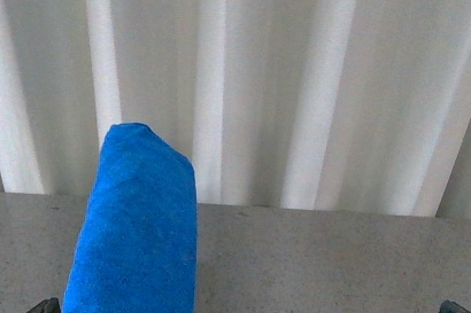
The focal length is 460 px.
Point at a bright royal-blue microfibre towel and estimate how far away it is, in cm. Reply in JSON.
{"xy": [129, 296], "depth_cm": 30.4}
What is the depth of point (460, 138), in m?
0.65
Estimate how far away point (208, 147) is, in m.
0.66
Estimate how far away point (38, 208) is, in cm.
69.1
